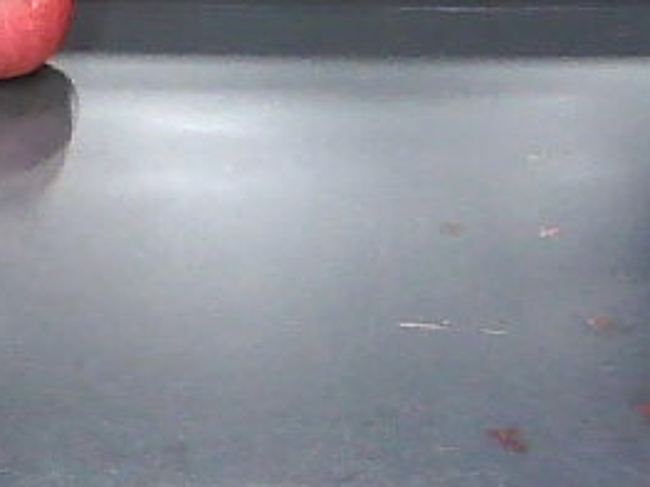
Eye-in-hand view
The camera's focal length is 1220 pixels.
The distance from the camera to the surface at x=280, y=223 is 61 cm.
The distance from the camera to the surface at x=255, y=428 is 48 cm.
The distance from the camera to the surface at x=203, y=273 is 57 cm.
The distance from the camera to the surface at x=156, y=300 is 55 cm.
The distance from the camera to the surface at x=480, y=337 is 53 cm.
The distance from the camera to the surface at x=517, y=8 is 85 cm.
